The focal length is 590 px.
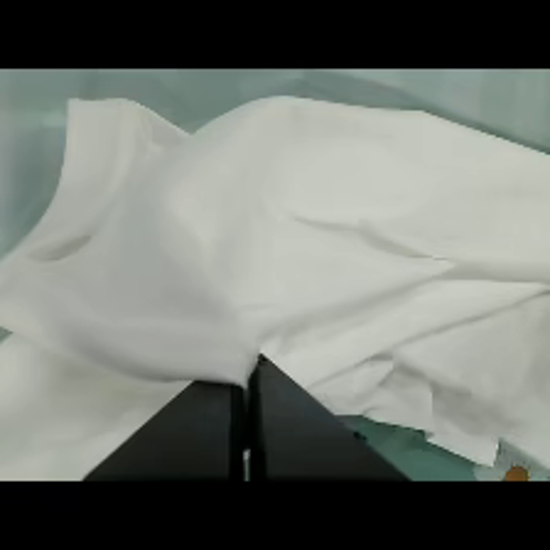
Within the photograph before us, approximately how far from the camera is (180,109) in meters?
0.308

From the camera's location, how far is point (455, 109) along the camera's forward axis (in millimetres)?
411

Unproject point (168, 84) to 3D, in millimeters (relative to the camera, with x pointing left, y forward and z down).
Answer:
(45, 303, -103)

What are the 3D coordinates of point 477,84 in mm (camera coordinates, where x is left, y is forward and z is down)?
(-158, 420, -143)

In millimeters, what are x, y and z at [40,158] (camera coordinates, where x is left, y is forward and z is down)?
(100, 272, -58)

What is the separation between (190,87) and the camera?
12.17 inches

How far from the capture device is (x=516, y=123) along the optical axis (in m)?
0.445

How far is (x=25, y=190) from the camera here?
27.0cm

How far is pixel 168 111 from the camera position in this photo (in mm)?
304

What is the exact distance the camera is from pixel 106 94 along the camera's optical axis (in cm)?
28.6

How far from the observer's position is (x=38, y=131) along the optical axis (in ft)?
0.889

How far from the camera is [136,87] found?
0.966ft
